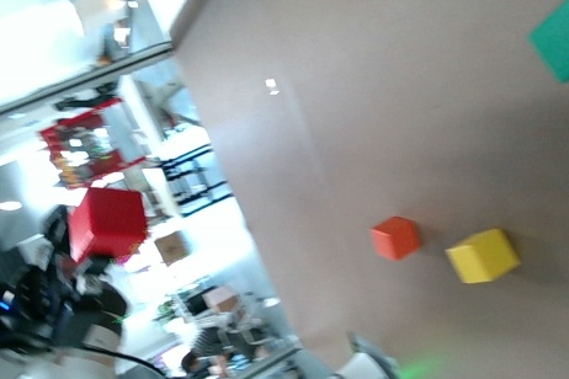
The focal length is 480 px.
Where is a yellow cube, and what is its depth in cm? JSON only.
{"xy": [482, 257], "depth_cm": 57.7}
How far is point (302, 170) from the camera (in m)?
1.060
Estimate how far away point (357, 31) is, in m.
0.662
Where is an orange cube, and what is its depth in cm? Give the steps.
Pixel: (397, 238)
Opposite edges: (374, 248), (417, 227)
Span in pixels = sqrt((417 - 374)^2 + (248 - 227)^2) = 48 px
True span ≈ 7.7 cm
Distance from the camera = focal length * true span / span in pixels = 480 * 7.7 / 48 = 77.0 cm
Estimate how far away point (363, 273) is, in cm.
101.1
